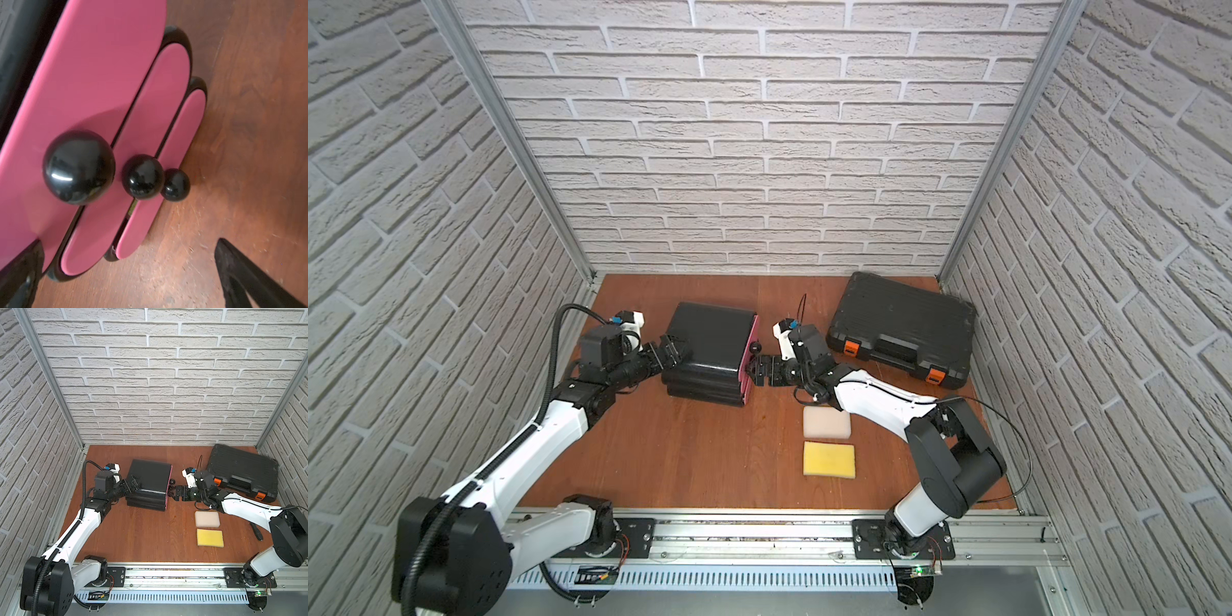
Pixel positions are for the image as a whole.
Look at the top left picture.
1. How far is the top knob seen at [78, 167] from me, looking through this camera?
roughly 6.5 centimetres
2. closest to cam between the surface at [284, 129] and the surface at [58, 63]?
the surface at [58, 63]
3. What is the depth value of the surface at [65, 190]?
roughly 6.5 centimetres
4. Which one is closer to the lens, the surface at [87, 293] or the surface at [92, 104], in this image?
the surface at [92, 104]
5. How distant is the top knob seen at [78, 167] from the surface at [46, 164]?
roughly 1.4 centimetres
